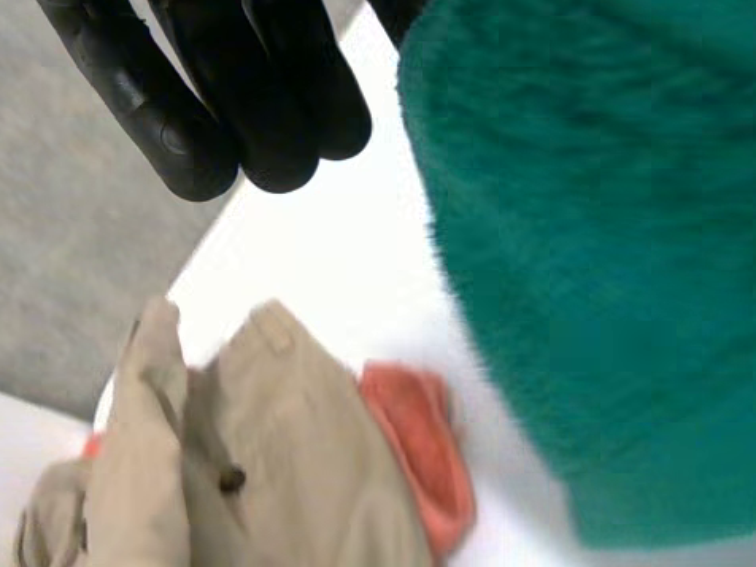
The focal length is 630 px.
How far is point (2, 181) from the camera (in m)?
0.591
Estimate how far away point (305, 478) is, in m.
0.321
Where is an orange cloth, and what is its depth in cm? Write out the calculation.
Position in the image: (418, 447)
Opposite edges: (391, 363), (467, 529)
Apparent size = sqrt((467 - 391)^2 + (529 - 363)^2) = 183 px
Real size ≈ 9.3 cm
Depth = focal length * real size / apparent size = 630 * 9.3 / 183 = 32.0 cm
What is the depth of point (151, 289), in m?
0.690
